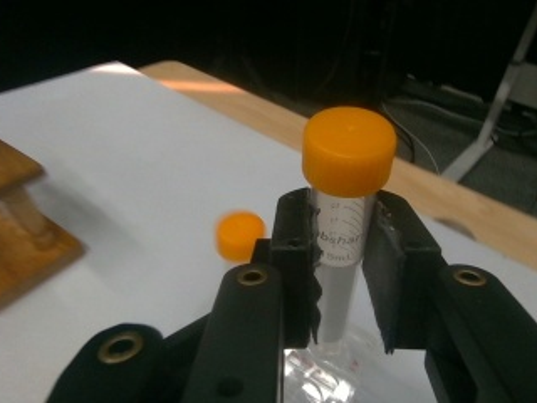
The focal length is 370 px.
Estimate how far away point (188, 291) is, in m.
0.266
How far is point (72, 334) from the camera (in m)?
0.236
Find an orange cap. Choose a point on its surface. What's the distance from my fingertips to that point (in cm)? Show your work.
Where the fingertips would meet: pixel (331, 222), depth ≈ 11.2 cm
Orange cap: pixel (349, 135), depth ≈ 6.5 cm
Forward = object depth - fingertip depth = 6.5 - 11.2 = -4.7 cm
Right of the fingertips ≈ -0.1 cm
Down from the fingertips ≈ -1.8 cm
Total distance = √(forward² + right² + down²) = √((-4.7)² + (-0.1)² + (-1.8)²) = 5.0 cm
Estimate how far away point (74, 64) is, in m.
1.205
